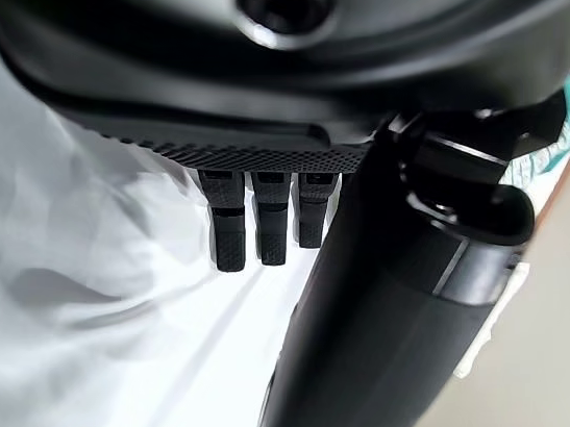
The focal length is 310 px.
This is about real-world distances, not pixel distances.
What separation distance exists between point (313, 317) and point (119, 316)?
13.5 centimetres

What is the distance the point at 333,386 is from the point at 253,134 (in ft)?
0.182

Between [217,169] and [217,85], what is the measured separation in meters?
0.045

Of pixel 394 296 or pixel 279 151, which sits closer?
pixel 394 296

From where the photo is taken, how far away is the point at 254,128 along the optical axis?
0.203 ft

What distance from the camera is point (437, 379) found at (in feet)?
0.206

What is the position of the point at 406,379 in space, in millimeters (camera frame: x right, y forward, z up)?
(25, 62, -34)

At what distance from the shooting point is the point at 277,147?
0.241 feet

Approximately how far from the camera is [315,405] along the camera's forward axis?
6.8 cm

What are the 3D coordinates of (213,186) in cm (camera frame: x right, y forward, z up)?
(-2.8, 12.7, 1.0)

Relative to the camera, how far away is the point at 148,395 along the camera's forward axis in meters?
0.185

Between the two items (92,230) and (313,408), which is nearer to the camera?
(313,408)

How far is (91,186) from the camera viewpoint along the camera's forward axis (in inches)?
5.92

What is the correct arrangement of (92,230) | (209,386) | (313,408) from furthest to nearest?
(209,386)
(92,230)
(313,408)

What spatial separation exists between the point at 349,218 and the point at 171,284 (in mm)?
132

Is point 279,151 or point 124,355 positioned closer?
point 279,151

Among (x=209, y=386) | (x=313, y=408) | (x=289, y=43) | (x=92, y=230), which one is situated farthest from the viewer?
(x=209, y=386)

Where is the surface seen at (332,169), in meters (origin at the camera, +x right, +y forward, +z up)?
(0.014, 0.093, 0.013)

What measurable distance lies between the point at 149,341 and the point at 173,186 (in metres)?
0.088

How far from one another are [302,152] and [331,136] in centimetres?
1.3

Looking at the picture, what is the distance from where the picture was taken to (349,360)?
6.3 centimetres

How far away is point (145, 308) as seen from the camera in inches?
6.53

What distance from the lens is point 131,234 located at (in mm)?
154
